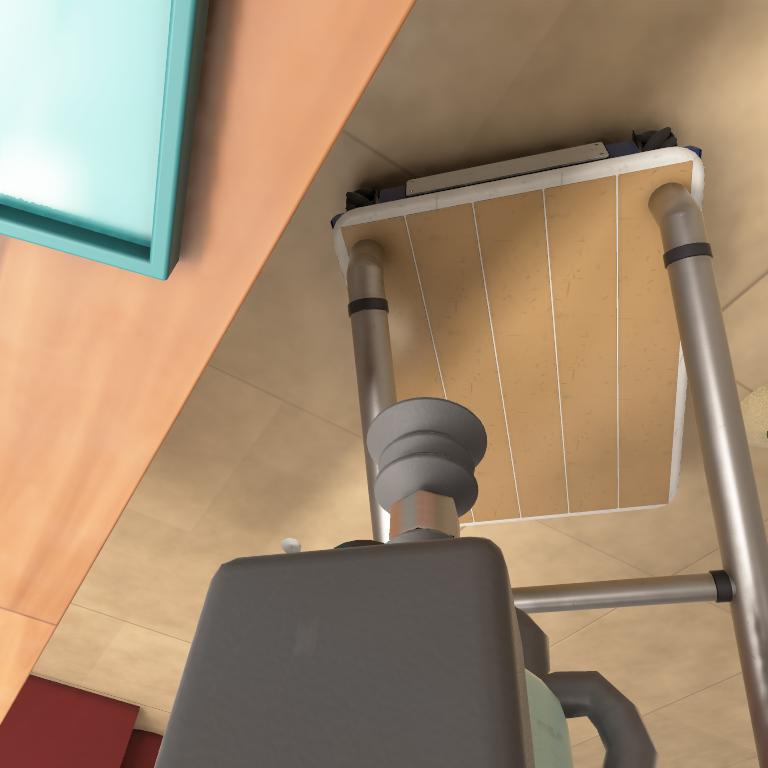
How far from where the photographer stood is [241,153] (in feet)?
0.805

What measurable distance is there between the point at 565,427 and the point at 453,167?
0.491 metres

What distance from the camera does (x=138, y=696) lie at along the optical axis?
2321 mm

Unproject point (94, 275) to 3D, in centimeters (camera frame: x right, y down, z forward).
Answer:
(-12.7, -4.8, 28.5)

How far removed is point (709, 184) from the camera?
100.1 centimetres

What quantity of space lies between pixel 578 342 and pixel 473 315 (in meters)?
0.177

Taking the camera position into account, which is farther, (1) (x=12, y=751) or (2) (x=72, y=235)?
(1) (x=12, y=751)

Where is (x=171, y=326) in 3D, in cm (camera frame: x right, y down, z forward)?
(-9.9, -2.7, 30.0)

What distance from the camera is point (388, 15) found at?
8.37 inches

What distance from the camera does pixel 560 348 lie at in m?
1.046

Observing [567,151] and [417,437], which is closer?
[417,437]

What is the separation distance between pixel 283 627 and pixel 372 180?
3.369ft

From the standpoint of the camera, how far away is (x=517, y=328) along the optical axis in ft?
3.364

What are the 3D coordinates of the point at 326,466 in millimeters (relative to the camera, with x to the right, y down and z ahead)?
(-131, 187, 1471)

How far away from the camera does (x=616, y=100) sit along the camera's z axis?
930 millimetres

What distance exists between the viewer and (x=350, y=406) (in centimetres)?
134.7

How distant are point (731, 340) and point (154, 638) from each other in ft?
6.003

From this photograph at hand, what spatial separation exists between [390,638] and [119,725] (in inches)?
106.56

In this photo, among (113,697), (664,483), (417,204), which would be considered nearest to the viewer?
(417,204)

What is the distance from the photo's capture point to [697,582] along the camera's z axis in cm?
75.9

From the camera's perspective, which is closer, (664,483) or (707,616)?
(664,483)

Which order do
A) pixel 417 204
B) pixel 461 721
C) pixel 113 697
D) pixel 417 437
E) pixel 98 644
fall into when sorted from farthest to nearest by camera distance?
pixel 113 697 → pixel 98 644 → pixel 417 204 → pixel 417 437 → pixel 461 721

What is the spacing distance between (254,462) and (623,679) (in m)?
1.405
